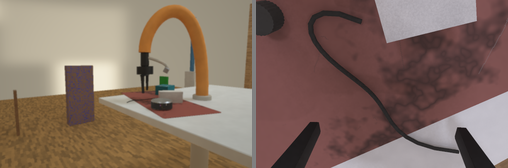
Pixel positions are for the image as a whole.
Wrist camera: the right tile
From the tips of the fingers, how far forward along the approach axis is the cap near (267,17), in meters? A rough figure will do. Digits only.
0.03

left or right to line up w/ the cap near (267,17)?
left

